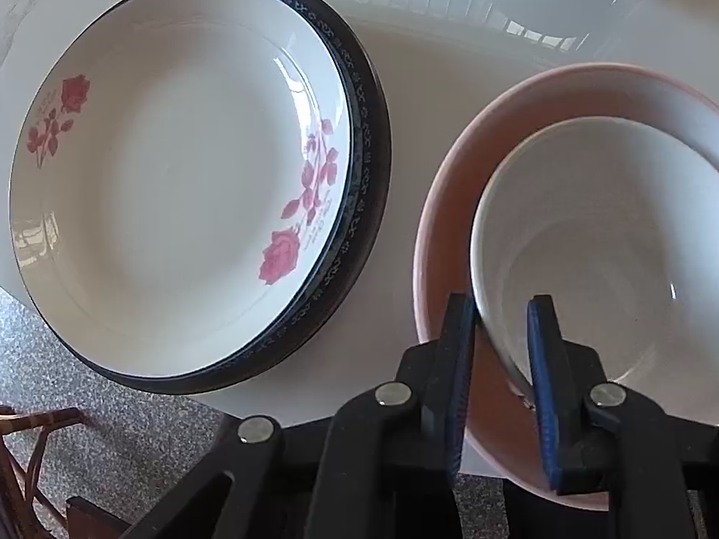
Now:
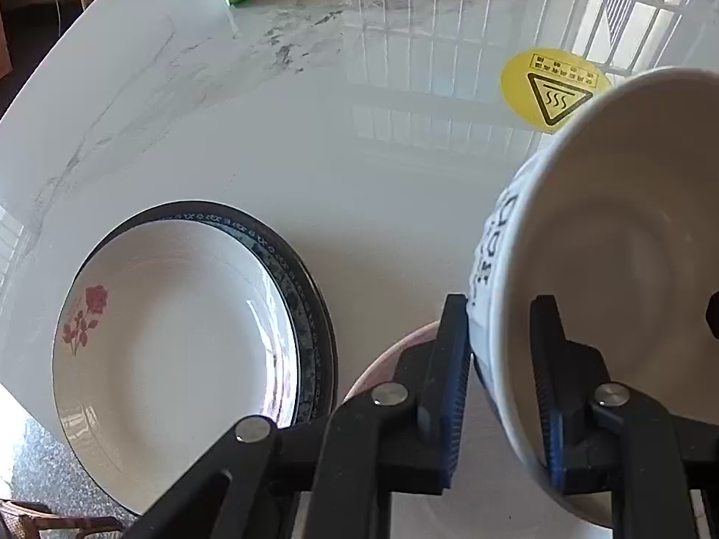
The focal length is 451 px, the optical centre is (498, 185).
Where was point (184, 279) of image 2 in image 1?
[192, 56]
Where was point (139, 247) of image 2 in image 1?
[140, 20]
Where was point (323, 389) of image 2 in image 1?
[374, 177]
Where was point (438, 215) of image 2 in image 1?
[495, 5]
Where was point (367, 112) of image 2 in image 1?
out of view
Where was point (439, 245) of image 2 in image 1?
[497, 34]
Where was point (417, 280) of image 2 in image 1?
[474, 66]
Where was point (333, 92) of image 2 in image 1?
out of view
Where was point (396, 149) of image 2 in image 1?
out of view
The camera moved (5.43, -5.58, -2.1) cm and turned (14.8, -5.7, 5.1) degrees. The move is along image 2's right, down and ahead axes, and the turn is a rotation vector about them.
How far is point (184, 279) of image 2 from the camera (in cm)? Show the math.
In image 1: (192, 56)
Lens distortion: too large to triangulate
Depth ≈ 21.0 cm
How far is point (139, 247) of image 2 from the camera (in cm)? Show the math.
In image 1: (140, 20)
Lens distortion: too large to triangulate
Depth ≈ 20.0 cm
